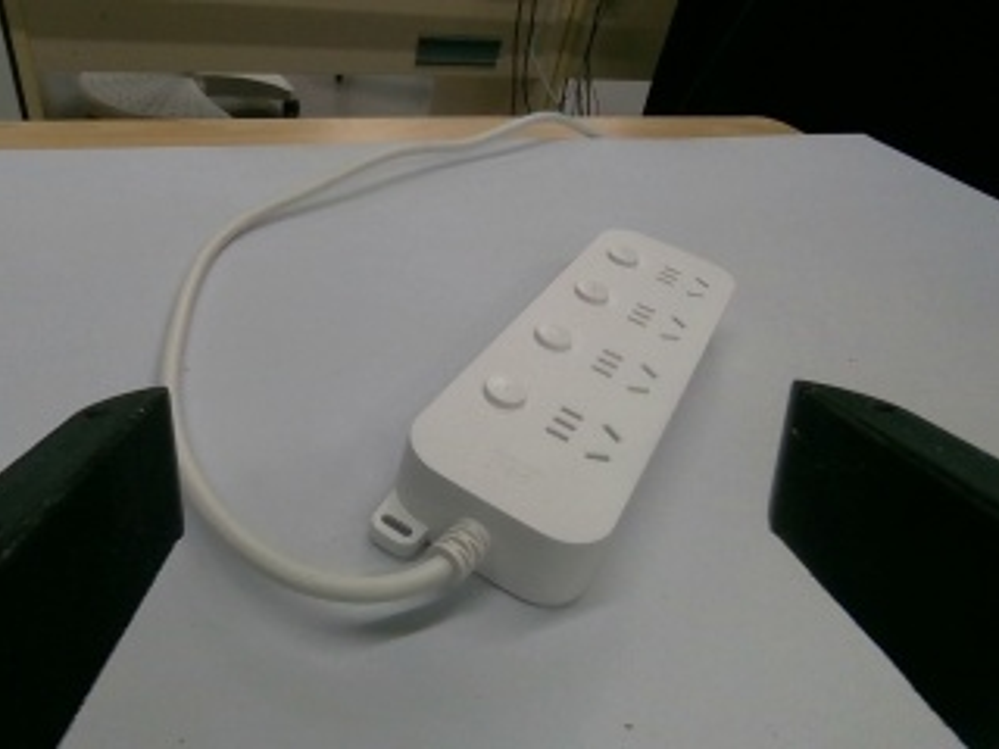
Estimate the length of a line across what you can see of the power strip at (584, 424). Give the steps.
Actual size: about 6.5 cm
Edges: (470, 367), (649, 457)
Size in pixels = sqrt((649 - 470)^2 + (457 - 367)^2) = 200 px
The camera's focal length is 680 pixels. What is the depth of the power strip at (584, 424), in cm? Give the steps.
Depth = focal length * actual size / size in pixels = 680 * 6.5 / 200 = 22.1 cm
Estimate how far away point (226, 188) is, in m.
0.371
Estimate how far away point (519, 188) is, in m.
0.424
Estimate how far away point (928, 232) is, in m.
0.472
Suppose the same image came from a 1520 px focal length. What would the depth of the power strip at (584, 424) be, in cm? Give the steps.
Depth = focal length * actual size / size in pixels = 1520 * 6.5 / 200 = 49.4 cm
